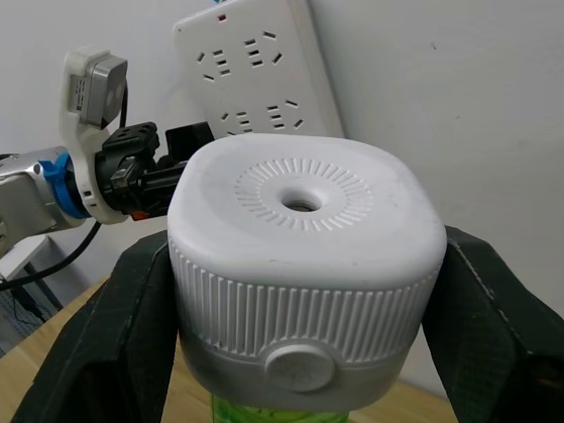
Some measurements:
the heater breadth: 4.9 centimetres.
range to the heater: 6.9 centimetres.
